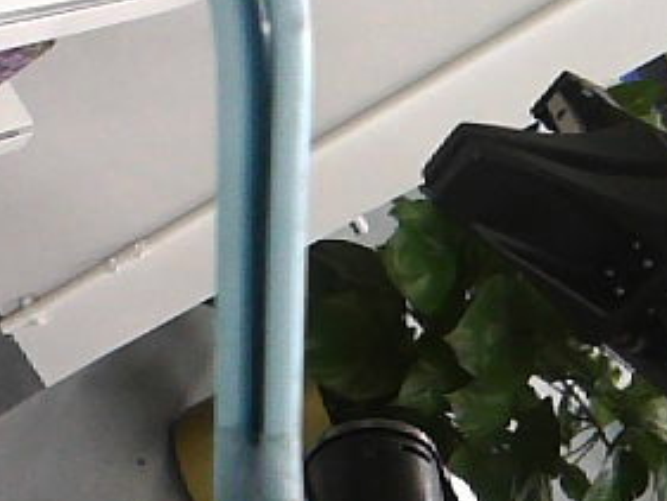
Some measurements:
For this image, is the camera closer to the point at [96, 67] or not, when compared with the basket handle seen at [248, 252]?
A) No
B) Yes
A) No
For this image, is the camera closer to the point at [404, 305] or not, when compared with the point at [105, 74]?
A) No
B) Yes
A) No
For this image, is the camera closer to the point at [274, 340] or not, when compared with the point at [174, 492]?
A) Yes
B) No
A) Yes
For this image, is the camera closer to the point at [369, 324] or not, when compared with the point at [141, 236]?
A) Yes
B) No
B) No
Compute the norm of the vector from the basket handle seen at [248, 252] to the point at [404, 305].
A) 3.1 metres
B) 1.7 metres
B) 1.7 metres
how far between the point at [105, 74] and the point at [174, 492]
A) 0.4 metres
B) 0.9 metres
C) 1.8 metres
B) 0.9 metres
